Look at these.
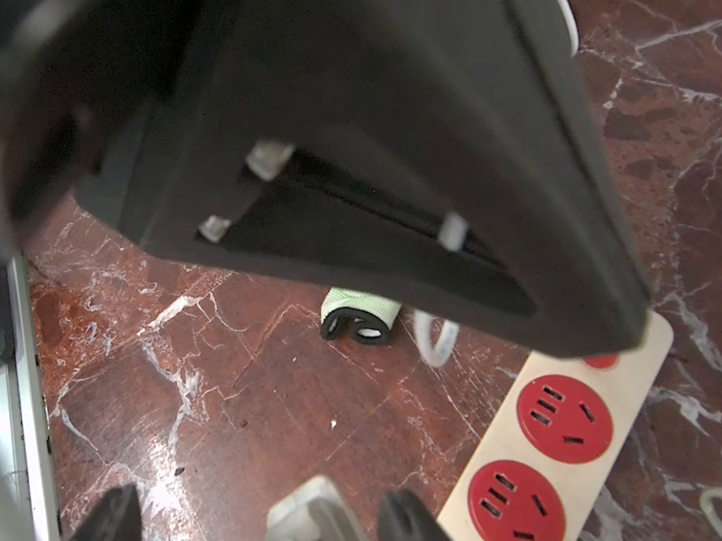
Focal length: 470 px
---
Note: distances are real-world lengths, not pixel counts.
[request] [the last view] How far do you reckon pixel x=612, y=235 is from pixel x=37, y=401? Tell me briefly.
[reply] Roughly 0.375 m.
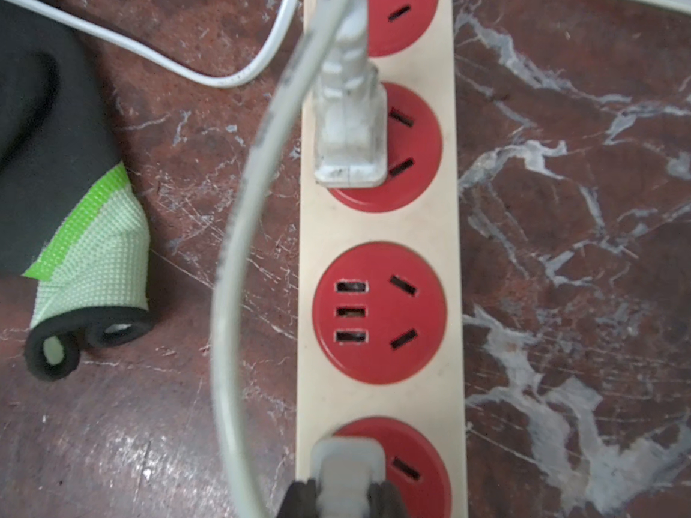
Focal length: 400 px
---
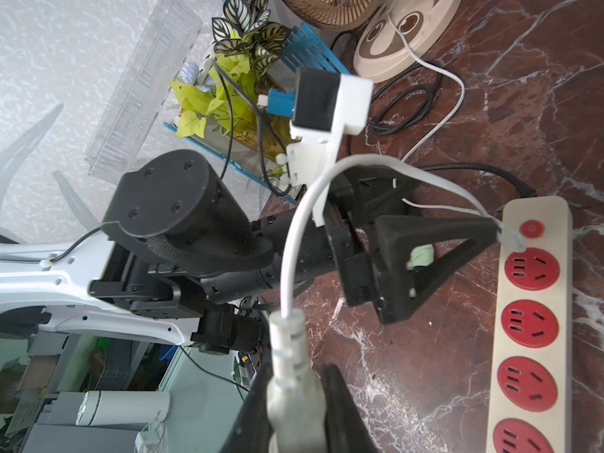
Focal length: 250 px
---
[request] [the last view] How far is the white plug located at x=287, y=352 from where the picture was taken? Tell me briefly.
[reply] It's about 0.067 m away.
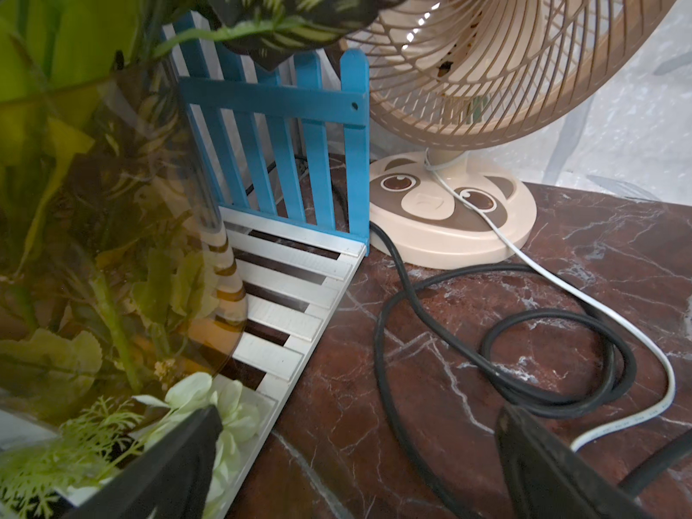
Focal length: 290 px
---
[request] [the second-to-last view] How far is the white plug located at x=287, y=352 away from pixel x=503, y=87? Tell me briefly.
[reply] Around 0.430 m.
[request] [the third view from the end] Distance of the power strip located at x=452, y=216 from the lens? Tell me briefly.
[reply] Around 0.115 m.
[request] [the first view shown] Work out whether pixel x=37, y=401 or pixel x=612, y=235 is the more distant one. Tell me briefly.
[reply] My answer is pixel x=37, y=401.
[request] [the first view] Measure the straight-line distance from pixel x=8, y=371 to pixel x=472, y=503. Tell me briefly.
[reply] Around 0.336 m, point to point.
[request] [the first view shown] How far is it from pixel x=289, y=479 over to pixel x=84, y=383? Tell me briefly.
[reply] About 0.167 m.
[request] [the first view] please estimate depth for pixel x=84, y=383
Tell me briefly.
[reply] Roughly 0.315 m.
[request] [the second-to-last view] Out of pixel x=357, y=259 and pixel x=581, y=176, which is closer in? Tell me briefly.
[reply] That would be pixel x=357, y=259.
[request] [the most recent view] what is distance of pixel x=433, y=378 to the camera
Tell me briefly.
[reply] That's 0.210 m.
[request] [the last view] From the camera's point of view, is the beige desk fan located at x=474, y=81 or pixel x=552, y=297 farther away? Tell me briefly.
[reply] Probably pixel x=552, y=297.
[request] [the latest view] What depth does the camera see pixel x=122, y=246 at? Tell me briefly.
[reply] The depth is 0.157 m.
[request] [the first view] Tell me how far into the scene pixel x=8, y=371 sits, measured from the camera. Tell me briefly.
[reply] Roughly 0.326 m.
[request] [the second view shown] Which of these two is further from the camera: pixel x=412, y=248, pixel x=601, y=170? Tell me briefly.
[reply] Looks like pixel x=601, y=170.
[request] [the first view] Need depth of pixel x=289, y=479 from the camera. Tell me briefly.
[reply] Approximately 0.273 m.
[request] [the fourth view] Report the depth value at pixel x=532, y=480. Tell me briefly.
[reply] About 0.076 m from the camera.
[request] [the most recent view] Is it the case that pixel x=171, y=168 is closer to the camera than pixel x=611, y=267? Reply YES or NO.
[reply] YES
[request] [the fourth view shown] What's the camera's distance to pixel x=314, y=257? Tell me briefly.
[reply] About 0.281 m.
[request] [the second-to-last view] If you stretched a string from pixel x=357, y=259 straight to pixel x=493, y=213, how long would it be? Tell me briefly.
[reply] Best guess: 0.229 m.
